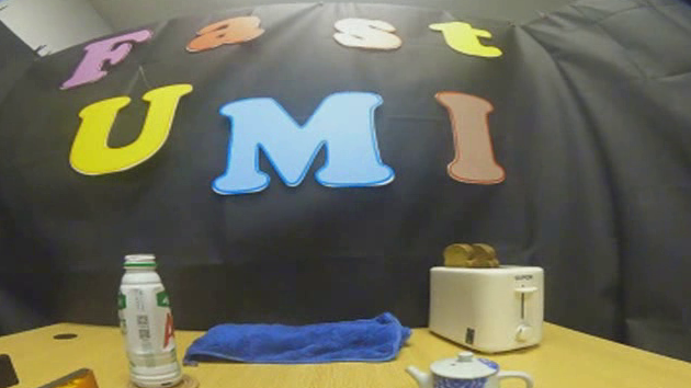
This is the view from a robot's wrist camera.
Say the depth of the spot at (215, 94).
Roughly 0.717 m.
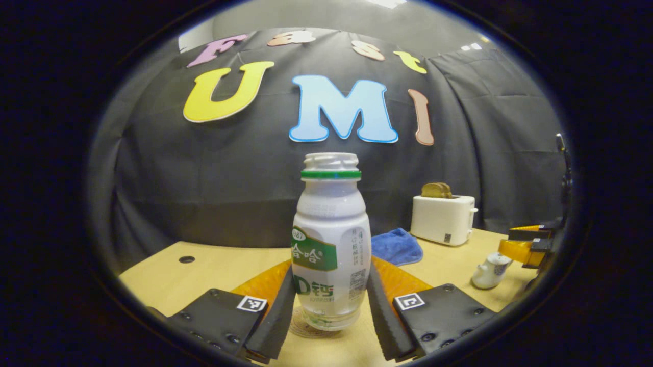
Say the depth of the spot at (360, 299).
Roughly 0.106 m.
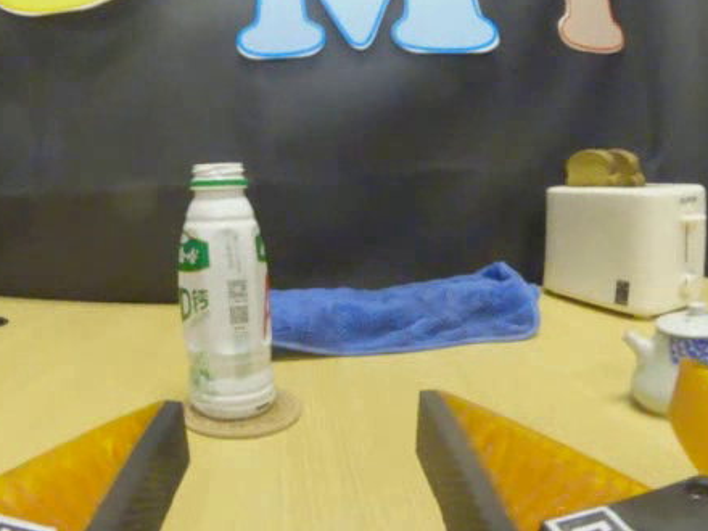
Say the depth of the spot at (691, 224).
Roughly 0.536 m.
